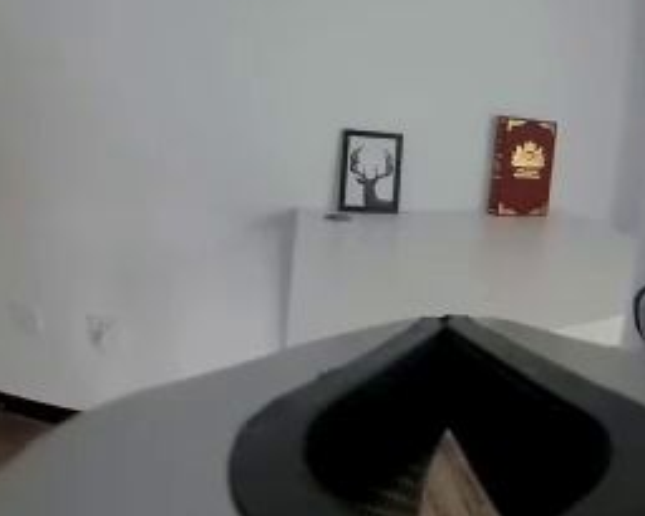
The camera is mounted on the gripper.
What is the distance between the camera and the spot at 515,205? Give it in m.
approx. 0.938 meters
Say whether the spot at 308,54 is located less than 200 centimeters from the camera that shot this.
yes
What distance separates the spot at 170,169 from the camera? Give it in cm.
approx. 90.8 centimeters
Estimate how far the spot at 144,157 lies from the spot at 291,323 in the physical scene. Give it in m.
approx. 0.647 meters
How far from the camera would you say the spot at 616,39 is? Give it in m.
approx. 0.792 meters
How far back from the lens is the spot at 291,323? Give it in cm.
approx. 47.2 centimeters
